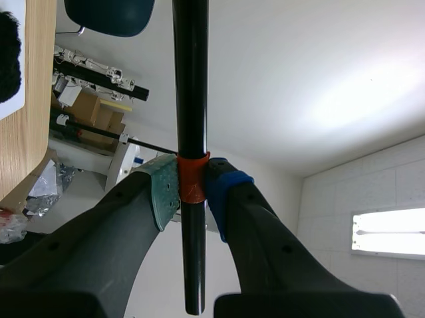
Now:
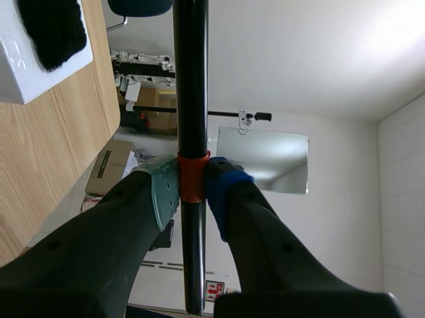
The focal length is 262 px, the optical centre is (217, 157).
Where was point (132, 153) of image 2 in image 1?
[51, 162]
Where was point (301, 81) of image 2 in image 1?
[247, 127]
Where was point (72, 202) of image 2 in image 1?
out of view
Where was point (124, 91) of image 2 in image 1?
[58, 92]
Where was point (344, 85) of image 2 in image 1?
[284, 140]
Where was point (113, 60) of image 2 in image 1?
[54, 57]
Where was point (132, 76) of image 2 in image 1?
[73, 78]
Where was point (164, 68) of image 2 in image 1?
[113, 81]
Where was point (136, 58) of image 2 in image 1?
[83, 62]
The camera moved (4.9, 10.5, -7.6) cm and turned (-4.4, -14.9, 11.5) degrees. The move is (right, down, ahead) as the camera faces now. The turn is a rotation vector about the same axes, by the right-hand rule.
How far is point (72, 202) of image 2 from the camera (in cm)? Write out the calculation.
In image 1: out of view, so can't triangulate
Depth by eye ≈ 198.8 cm
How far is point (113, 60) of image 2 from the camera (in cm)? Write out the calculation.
In image 1: (54, 57)
Lens distortion: small
With the camera's turn undone = (54, 57) rotated by (4.4, 14.9, -11.5) degrees = (118, 72)
Shift in y = 72 − 60 = 12 px
Pixels from centre = 72 − 157 = -85 px
Depth = (focal length × move down − pixels from centre × move ahead) ÷ shift = (262 × 10.5 − (-85) × (-7.6)) ÷ 12 = (2751 − 646) ÷ 12 = 2105 ÷ 12 = 175.4 cm
